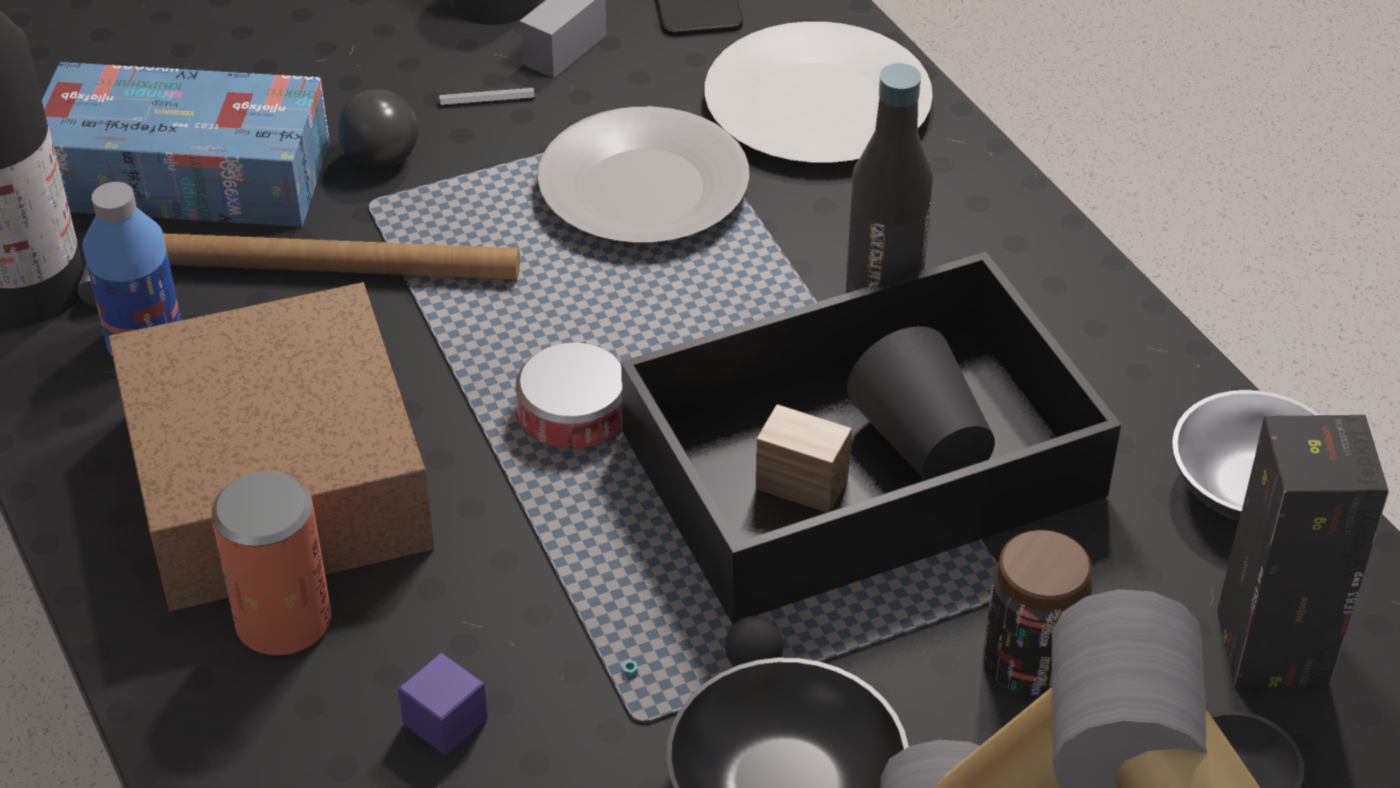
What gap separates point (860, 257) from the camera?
1804 millimetres

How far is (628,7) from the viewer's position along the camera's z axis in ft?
7.072

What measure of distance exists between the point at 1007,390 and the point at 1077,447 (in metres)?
0.139

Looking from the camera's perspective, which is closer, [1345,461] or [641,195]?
[1345,461]

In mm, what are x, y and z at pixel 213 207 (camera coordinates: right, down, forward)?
(-397, -152, 1934)

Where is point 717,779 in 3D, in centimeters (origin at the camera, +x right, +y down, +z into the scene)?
(1.1, 25.1, 154.6)

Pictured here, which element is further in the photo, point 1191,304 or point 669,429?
point 1191,304

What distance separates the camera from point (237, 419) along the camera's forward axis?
1.668 m

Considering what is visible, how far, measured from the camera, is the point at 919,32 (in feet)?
11.270

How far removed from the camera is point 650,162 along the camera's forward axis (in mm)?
1989

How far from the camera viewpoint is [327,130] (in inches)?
78.97

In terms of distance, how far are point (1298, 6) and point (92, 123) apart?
2104 mm

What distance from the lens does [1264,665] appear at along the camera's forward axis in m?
1.591

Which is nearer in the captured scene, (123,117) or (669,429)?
(669,429)

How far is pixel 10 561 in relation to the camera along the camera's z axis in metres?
2.719

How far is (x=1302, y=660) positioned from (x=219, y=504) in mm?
727

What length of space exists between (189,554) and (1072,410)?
636mm

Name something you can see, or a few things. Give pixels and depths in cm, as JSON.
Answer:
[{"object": "block", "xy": [802, 458], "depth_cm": 168.3}]
